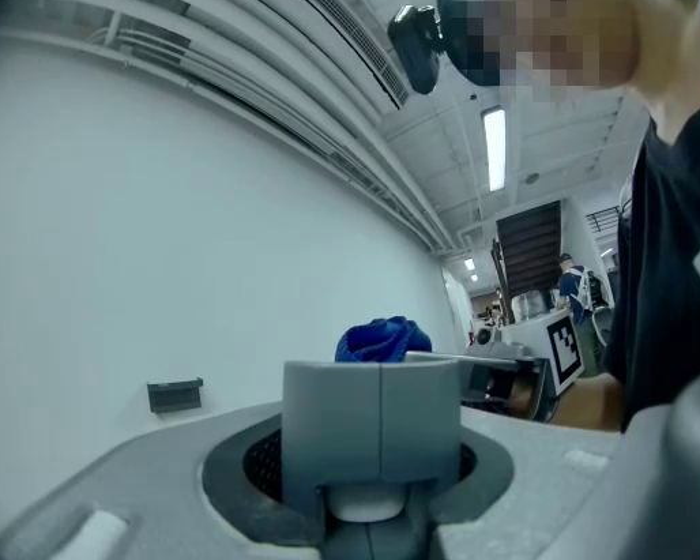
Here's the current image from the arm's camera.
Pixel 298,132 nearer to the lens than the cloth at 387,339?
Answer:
no
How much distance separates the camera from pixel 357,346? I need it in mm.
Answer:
129 mm
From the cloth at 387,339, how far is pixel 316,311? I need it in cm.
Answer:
103.0 cm
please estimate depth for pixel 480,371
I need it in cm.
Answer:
12.4 cm
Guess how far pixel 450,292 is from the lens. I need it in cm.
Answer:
404.0 cm
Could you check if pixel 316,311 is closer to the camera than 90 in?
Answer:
yes
